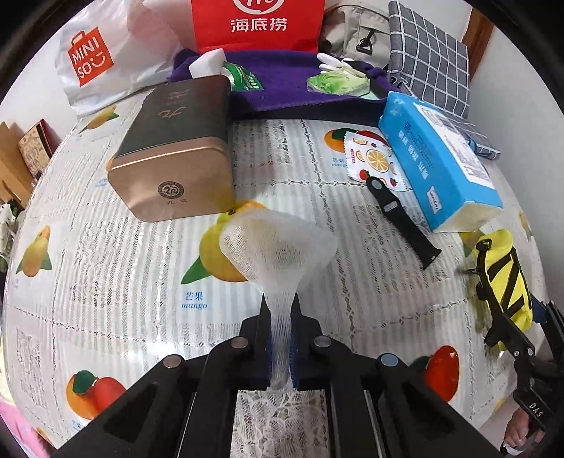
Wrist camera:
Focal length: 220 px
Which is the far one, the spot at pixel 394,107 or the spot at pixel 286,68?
spot at pixel 286,68

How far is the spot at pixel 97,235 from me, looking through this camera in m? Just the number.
0.140

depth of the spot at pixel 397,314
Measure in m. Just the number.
0.130

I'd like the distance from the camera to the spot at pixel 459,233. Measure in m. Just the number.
0.167

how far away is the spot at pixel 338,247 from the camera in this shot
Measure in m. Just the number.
0.150

